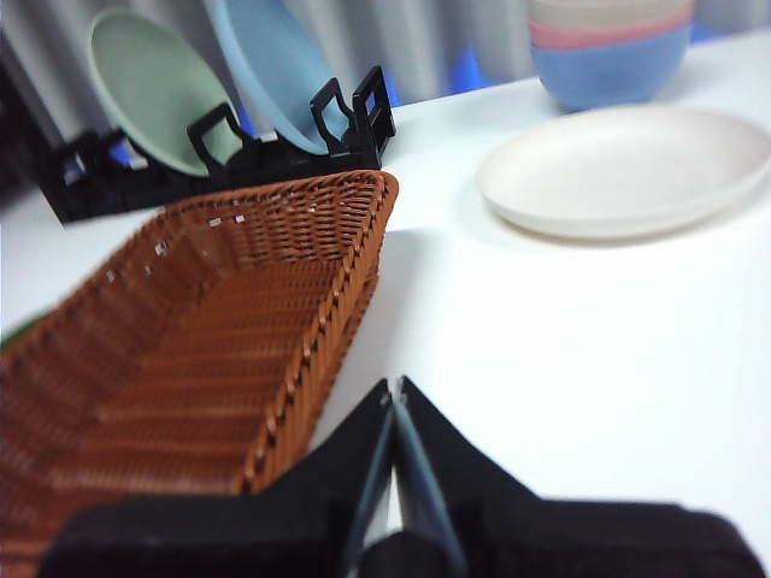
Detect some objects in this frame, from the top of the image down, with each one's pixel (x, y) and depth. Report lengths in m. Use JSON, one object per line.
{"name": "pink bowl", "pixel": [542, 36], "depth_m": 0.501}
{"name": "light blue plate", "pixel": [277, 65], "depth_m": 0.570}
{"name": "blue bowl", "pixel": [629, 71], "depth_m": 0.468}
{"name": "light green plate", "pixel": [146, 77], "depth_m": 0.587}
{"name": "white plate", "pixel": [618, 172], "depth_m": 0.412}
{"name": "black dish rack", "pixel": [81, 178], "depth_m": 0.644}
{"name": "brown wicker basket", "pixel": [206, 353], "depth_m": 0.347}

